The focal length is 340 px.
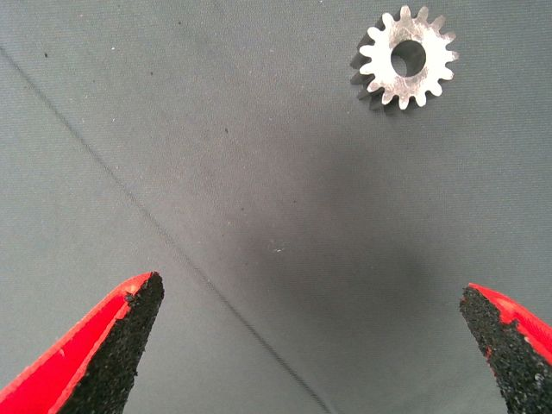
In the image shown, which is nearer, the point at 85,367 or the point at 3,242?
the point at 85,367

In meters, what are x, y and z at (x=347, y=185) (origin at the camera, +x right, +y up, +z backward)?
(0.035, 0.013, -0.178)

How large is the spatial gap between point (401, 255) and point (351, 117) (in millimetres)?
79

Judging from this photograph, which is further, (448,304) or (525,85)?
(448,304)

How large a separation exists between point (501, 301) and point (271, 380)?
15.4 centimetres

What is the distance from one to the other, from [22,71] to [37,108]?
19 millimetres

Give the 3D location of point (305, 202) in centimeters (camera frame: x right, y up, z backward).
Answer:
(1.3, 0.4, -18.0)

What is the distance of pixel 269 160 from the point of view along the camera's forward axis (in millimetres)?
176

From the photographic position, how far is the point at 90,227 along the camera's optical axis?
18.6 cm

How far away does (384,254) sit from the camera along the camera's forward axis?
184mm

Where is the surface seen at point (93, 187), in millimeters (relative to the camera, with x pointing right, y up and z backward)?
(-103, 12, -181)

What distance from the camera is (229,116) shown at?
17.2 cm

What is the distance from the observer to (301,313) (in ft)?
0.63

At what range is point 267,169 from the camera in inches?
6.98

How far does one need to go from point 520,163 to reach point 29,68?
0.26 metres

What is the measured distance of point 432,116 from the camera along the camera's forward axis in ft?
0.56

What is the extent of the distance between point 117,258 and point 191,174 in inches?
2.57

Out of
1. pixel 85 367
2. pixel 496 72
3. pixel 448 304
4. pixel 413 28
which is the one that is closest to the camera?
pixel 85 367

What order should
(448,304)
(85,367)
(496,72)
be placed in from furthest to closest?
(448,304) → (496,72) → (85,367)

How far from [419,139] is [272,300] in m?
0.12

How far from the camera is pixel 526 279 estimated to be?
0.18 meters

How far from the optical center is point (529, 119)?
168 mm
